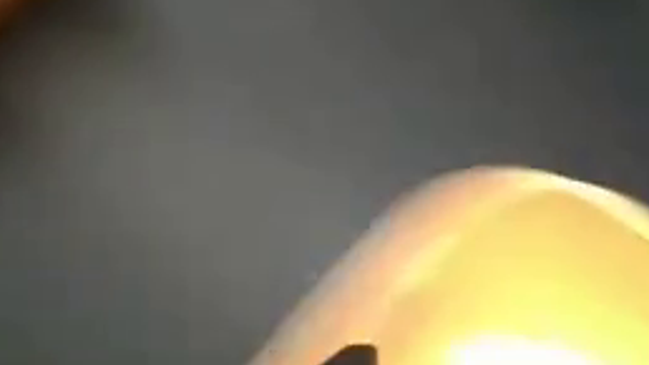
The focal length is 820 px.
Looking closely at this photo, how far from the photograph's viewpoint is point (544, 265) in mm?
217

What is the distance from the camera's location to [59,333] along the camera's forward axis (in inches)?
9.41

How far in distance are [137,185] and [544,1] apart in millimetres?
140

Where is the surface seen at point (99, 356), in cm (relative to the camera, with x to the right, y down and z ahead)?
(-6.2, 4.9, 23.4)

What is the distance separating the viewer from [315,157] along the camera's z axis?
250 millimetres

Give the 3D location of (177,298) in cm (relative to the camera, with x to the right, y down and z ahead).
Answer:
(-4.1, 3.3, 23.8)

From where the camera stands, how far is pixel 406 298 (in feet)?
0.727

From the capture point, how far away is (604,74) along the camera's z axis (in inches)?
9.69

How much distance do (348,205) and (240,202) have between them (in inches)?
1.28

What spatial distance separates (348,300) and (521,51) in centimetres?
9.7

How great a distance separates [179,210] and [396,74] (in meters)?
0.078

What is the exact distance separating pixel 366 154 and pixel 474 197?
0.118 feet

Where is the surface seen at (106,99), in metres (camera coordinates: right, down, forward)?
(-0.067, -0.026, 0.272)

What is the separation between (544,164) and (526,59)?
0.038 metres

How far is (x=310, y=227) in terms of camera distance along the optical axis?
0.790 ft

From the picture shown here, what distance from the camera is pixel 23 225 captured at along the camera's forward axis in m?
0.257

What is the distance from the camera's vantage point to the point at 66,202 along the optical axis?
258 mm

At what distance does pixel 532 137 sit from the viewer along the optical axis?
0.241m
